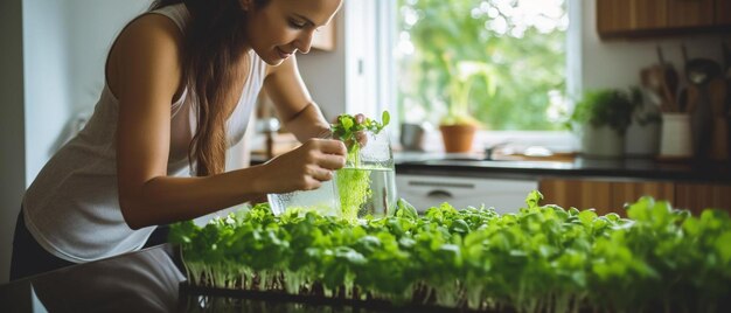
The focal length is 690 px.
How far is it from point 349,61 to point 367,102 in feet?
0.90

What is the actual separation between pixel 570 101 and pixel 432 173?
0.92 metres

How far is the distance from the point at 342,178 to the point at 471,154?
2382mm

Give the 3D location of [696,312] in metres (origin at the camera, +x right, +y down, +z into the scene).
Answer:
(0.33, 0.16, 0.69)

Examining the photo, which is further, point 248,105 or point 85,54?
point 85,54

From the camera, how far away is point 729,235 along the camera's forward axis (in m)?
0.64

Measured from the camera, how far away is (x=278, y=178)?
959mm

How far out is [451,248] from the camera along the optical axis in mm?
707

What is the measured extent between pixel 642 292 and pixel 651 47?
2.56 meters

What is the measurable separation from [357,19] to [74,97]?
5.23 feet

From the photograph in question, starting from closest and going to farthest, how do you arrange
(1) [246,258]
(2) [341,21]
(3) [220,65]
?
(1) [246,258]
(3) [220,65]
(2) [341,21]

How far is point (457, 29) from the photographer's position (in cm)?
365

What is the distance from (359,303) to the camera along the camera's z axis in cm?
80

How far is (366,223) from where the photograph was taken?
954 mm

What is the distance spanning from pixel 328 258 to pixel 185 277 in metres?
0.29

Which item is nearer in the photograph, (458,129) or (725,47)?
(725,47)

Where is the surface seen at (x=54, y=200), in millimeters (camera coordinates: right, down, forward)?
(-609, 86, 1352)

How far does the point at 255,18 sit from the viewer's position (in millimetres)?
1165

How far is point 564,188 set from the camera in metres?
2.46

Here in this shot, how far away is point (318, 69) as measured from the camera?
3.64 metres

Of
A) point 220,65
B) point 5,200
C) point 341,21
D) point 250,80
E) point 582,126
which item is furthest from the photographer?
point 341,21

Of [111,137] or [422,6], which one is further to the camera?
[422,6]

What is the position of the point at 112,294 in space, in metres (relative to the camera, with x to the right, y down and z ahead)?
(-0.31, 0.17, 0.85)
